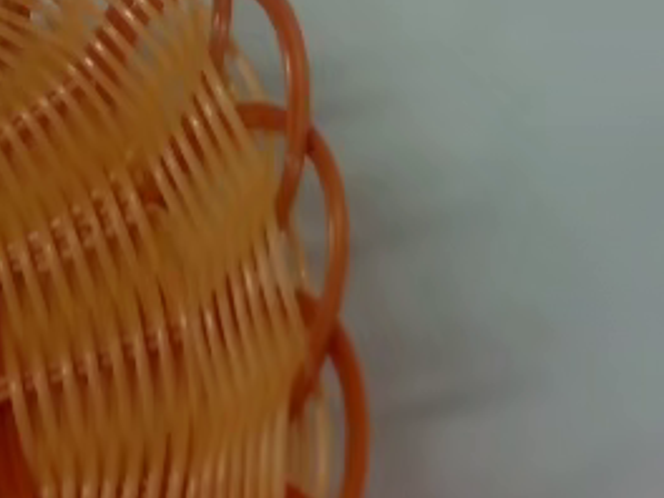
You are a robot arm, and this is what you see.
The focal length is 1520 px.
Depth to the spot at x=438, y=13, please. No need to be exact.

about 28 cm

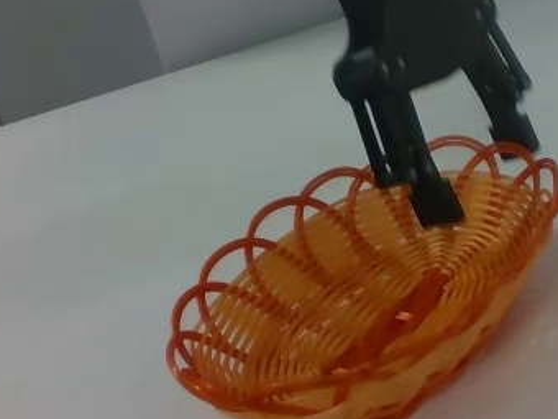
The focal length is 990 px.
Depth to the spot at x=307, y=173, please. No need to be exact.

about 55 cm

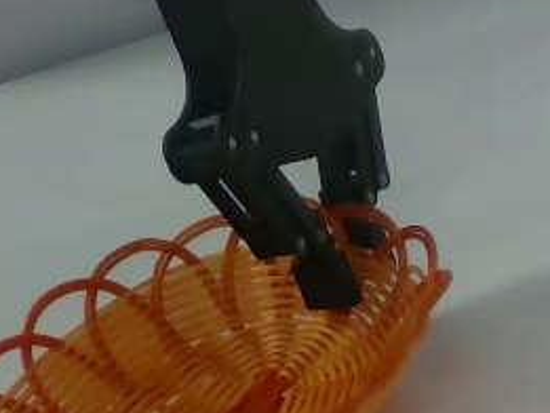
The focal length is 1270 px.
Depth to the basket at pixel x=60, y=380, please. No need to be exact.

about 38 cm

